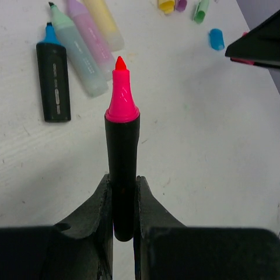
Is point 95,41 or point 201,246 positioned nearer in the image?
point 201,246

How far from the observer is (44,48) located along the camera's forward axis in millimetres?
209

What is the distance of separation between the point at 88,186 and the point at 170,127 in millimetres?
132

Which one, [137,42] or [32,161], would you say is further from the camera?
[137,42]

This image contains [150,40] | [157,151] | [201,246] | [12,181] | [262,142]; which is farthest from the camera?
[262,142]

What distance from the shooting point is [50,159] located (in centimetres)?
20.6

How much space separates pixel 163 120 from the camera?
293 millimetres

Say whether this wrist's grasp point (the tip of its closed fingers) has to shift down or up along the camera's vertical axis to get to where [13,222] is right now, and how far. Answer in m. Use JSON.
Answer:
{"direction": "down", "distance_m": 0.040}

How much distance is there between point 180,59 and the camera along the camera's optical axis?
337 millimetres

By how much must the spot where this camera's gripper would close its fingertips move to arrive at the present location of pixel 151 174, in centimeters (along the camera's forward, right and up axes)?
(11.8, 2.0, -1.5)

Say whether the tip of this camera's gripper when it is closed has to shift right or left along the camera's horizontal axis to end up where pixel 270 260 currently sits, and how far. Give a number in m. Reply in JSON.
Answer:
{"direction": "right", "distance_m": 0.025}

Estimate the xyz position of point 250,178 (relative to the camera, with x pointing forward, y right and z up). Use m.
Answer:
(0.378, 0.187, -0.064)

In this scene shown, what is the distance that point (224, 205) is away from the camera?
1.072 ft

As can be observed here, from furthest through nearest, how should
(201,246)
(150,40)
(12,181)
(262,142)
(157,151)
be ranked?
(262,142) → (150,40) → (157,151) → (12,181) → (201,246)

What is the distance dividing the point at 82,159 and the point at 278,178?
387 mm

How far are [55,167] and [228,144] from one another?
0.268m

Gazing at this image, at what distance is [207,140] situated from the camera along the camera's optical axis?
13.12 inches

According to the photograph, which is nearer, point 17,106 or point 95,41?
point 17,106

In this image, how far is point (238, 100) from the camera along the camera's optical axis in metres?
0.405

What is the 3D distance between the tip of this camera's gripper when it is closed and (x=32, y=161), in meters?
0.100

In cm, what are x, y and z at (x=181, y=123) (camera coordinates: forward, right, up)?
(31.1, 5.7, 2.3)

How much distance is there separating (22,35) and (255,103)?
40.4 centimetres

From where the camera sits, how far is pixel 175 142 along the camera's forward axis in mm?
297

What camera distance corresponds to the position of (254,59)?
24.1 centimetres

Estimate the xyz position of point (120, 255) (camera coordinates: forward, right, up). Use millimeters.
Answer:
(224, -20, -115)

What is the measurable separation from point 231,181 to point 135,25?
26.5cm

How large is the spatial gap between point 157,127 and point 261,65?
13.9 centimetres
